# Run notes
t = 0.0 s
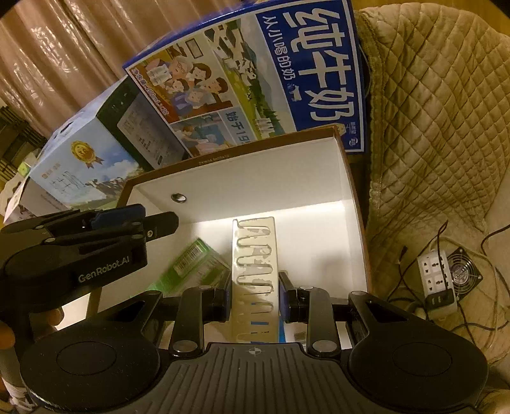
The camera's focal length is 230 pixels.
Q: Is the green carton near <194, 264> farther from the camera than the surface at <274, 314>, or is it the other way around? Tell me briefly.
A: Farther: the green carton near <194, 264>
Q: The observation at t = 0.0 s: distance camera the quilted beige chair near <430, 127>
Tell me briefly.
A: About 27.6 cm from the camera.
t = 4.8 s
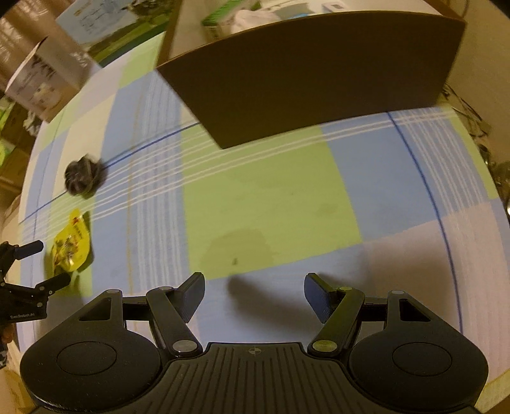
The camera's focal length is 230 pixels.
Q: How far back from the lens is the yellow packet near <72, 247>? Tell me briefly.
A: About 25.0 cm from the camera.
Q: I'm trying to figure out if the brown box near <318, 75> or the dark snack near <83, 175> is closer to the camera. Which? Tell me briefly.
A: The brown box, it seems.
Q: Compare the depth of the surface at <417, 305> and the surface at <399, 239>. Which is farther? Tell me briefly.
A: I think the surface at <399, 239>.
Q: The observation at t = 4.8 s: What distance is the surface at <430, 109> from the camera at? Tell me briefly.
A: The surface at <430, 109> sits about 18.3 cm away.
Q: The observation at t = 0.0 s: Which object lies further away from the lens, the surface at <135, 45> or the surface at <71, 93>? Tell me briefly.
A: The more distant is the surface at <71, 93>.
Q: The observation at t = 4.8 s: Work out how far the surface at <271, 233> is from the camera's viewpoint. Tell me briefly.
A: About 19.6 cm.
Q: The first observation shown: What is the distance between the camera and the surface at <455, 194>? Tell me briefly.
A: Somewhere near 40.0 cm.
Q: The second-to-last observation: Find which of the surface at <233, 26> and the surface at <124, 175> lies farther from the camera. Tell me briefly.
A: The surface at <124, 175> lies farther out.
